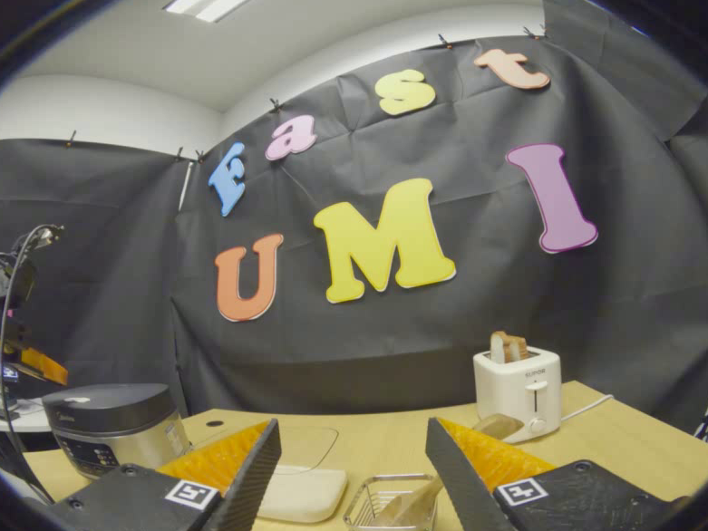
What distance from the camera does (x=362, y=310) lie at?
2.447ft

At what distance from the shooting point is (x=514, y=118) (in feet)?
2.171

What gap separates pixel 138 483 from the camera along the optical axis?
4.8 cm

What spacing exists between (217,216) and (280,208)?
373 millimetres

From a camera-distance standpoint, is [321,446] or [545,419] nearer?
[545,419]

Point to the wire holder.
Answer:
(394, 522)

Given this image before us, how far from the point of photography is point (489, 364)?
0.470 meters

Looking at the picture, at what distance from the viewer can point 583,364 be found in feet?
1.728

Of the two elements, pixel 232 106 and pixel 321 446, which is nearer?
pixel 321 446

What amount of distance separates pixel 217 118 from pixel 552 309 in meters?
2.824

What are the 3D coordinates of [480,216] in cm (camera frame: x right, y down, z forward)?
(29.9, -14.3, 66.0)

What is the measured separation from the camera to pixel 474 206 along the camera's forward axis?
67.1cm

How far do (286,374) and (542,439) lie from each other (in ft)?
2.278

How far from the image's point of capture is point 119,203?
102.4 centimetres

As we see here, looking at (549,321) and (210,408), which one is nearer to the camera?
(549,321)

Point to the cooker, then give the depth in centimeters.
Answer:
(113, 424), 23.0 centimeters

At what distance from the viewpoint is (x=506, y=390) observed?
1.284 ft

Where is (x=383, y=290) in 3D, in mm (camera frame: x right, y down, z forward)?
(72, 68, 733)

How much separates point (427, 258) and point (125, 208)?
1.291m
